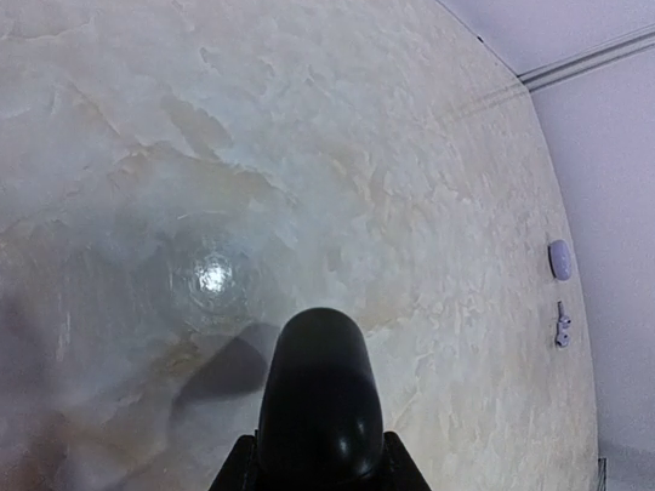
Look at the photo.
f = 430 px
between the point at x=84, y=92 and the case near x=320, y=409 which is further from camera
Seen from the camera, of the point at x=84, y=92 and the case near x=320, y=409 the further one is the point at x=84, y=92.
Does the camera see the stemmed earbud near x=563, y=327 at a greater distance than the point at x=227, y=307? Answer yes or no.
yes
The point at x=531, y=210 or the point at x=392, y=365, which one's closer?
Of the point at x=392, y=365 and the point at x=531, y=210, the shallower in depth is the point at x=392, y=365.
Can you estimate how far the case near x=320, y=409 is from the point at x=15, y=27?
The real-world distance between the point at x=15, y=27 and the case near x=320, y=409 is approximately 128mm.
